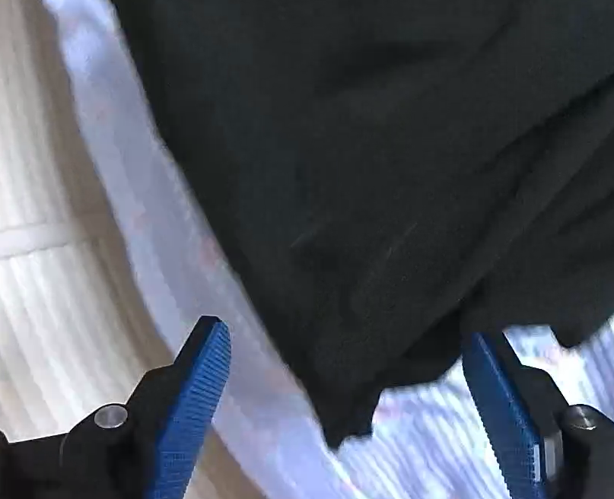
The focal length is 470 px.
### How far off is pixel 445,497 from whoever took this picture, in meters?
0.285 meters

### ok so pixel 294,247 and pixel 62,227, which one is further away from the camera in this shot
Pixel 62,227

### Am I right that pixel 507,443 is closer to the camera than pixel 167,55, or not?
Yes

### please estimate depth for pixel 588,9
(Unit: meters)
0.103 meters

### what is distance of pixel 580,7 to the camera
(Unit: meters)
0.103 meters

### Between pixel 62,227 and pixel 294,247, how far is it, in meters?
0.780 meters

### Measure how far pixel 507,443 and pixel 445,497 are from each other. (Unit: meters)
0.253 meters

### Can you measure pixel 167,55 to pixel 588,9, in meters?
0.150 meters

